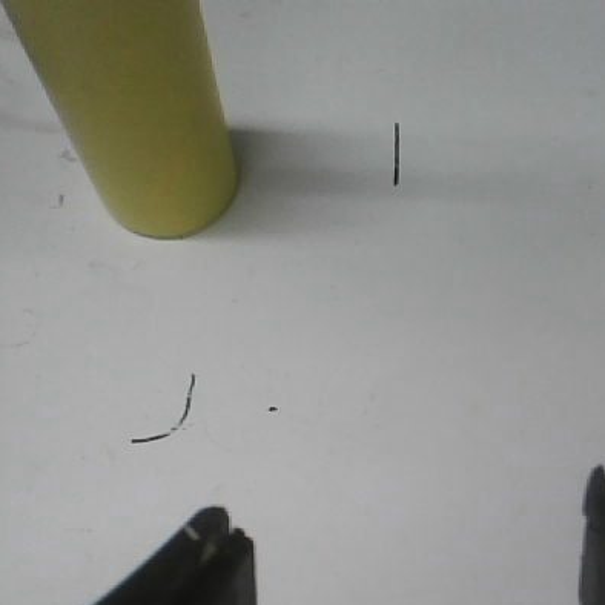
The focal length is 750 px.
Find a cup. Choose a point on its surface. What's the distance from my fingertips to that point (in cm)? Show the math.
Where the fingertips would meet: pixel (418, 558), depth ~ 11.7 cm
Cup: pixel (122, 65), depth ~ 25.1 cm
Forward = object depth - fingertip depth = 25.1 - 11.7 = 13.4 cm
Right of the fingertips ~ -9.4 cm
Down from the fingertips ~ -12.6 cm
Distance = sqrt(forward**2 + right**2 + down**2) = sqrt(13.4**2 + (-9.4)**2 + (-12.6)**2) = 20.7 cm
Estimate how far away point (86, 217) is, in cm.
34.8
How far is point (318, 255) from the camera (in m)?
0.35
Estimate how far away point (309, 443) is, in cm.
30.8
